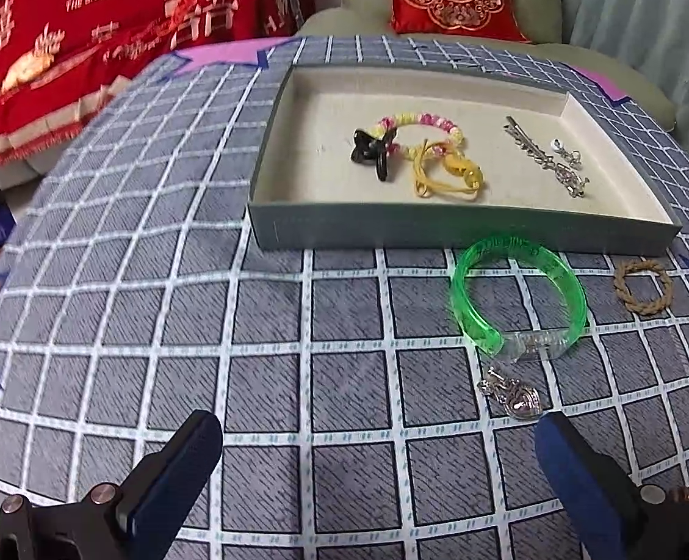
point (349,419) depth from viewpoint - 15.2 cm.
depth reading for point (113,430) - 14.5 cm.
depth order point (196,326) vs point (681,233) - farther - Point (681,233).
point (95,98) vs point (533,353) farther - Point (95,98).
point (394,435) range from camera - 14.7 cm.
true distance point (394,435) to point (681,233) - 31.3 cm.
